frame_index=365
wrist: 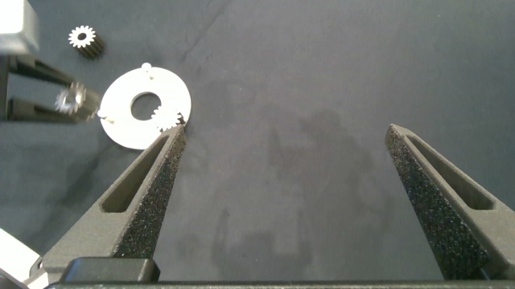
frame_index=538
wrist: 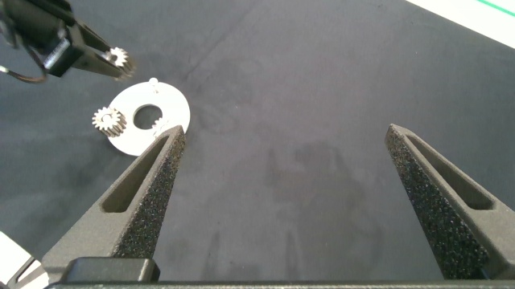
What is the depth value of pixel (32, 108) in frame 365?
approximately 260 mm
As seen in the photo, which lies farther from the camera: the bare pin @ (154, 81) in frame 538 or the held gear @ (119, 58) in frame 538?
the bare pin
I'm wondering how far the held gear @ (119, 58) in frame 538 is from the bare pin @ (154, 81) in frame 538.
approximately 85 mm
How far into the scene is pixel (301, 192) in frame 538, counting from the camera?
approximately 408 mm
